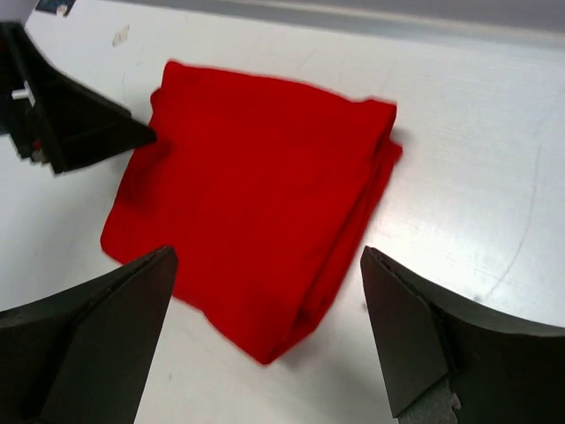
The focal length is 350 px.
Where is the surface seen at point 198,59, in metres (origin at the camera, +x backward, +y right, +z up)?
(-0.393, -0.097, 0.180)

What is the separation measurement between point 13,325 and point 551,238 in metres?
0.27

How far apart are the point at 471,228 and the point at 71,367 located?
0.801ft

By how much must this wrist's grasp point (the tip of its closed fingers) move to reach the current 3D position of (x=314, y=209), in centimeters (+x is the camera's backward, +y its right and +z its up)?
(-11.8, 3.1, 2.2)

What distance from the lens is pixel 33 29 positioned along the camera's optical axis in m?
0.57

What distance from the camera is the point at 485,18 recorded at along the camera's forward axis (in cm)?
27.0

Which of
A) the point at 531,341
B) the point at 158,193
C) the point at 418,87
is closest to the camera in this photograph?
the point at 531,341

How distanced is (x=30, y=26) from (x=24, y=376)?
0.73m

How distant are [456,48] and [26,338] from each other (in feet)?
1.06

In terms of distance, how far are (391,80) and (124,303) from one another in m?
0.27

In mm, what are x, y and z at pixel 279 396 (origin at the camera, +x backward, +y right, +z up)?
(-266, -3, -138)

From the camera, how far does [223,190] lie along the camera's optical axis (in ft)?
1.01

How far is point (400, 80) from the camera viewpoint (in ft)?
0.94

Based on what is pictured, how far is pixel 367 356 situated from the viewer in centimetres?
24.7

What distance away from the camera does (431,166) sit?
26.1 cm

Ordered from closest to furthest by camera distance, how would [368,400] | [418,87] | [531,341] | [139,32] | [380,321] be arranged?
[531,341], [380,321], [368,400], [418,87], [139,32]

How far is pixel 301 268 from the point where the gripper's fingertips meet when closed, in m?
0.11

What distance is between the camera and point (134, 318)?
108 mm

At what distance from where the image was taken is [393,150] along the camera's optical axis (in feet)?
0.88

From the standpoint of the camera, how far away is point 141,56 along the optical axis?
43.7 centimetres

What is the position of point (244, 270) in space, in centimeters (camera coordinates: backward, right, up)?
(-27.8, -3.0, -4.3)

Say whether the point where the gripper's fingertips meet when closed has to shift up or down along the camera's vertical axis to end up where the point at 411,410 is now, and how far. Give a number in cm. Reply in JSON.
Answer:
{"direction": "down", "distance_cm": 3.6}

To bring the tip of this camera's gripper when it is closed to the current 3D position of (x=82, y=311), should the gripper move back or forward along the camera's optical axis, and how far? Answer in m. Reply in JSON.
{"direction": "back", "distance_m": 0.069}

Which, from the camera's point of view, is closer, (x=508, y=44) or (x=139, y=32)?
(x=508, y=44)

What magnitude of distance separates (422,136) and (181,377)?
11.33 inches

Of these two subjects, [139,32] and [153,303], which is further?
[139,32]
